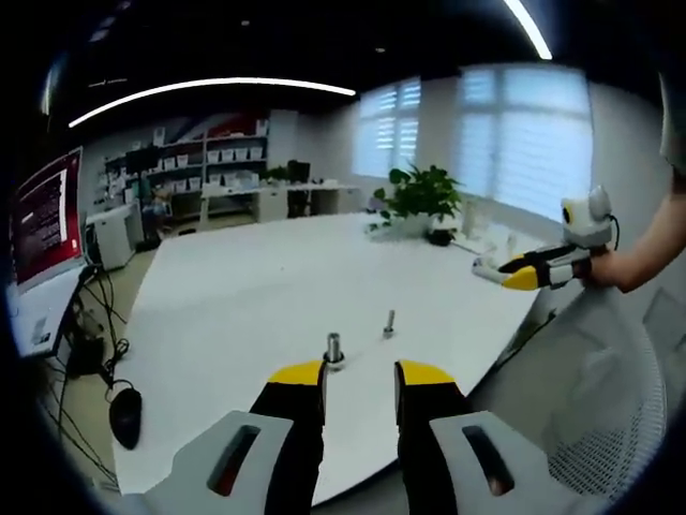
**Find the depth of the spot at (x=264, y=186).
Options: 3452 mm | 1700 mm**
3452 mm

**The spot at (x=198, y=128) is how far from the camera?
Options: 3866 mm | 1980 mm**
3866 mm

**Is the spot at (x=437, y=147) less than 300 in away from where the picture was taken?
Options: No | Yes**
Yes

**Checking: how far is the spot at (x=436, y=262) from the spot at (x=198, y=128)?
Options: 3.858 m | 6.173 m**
6.173 m

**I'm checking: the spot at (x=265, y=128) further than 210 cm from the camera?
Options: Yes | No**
Yes

